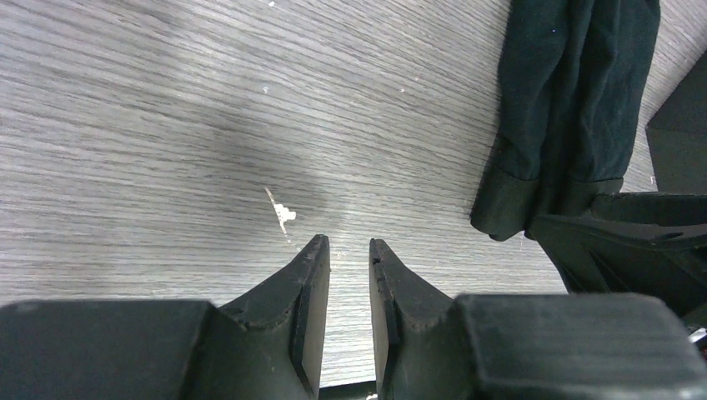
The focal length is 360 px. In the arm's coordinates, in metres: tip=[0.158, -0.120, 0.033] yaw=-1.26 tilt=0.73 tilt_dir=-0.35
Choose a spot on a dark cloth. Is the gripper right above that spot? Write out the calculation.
Dark cloth: at (580, 42)
Where the gripper would land: (321, 225)
Gap right in the picture ~ 0.129 m
Gap up in the picture ~ 0.085 m
Picture right, in the arm's axes = (cos(yaw), sin(yaw)) = (cos(-1.26), sin(-1.26)) = (0.306, -0.952)
Picture up, in the arm's axes = (-sin(yaw), cos(yaw)) = (0.952, 0.306)
Move = gap right * picture right + gap up * picture up = 0.129 * (0.306, -0.952) + 0.085 * (0.952, 0.306) = (0.120, -0.097) m
New position = tip + move = (0.158, -0.120) + (0.120, -0.097) = (0.278, -0.217) m
Length of the move = sqrt(0.120**2 + (-0.097)**2) = 0.154 m
Lined up (within 0.02 m)? 0.154 >= 0.02, so no
